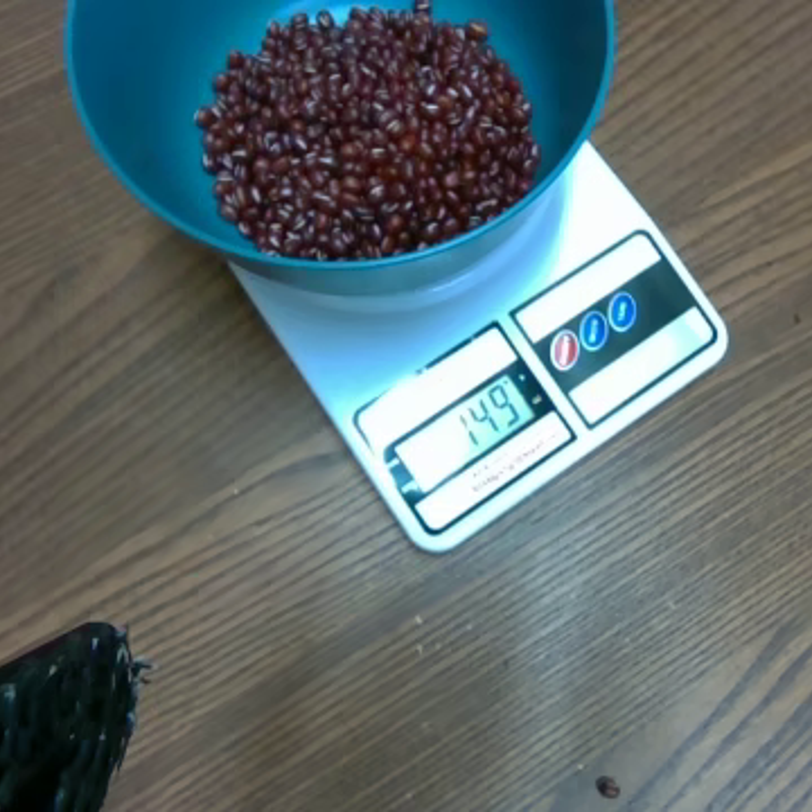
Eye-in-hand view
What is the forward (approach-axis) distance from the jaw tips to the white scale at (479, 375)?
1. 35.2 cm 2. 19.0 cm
2
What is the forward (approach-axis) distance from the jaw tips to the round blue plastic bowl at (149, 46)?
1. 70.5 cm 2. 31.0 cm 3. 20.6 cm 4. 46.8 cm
3
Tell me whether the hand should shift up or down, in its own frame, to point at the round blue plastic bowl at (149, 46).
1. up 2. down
1
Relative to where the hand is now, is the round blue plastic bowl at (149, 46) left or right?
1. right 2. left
2
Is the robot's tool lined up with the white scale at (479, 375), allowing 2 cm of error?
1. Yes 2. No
2
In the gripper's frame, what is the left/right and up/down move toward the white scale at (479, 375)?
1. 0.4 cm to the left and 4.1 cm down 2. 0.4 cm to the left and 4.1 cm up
1
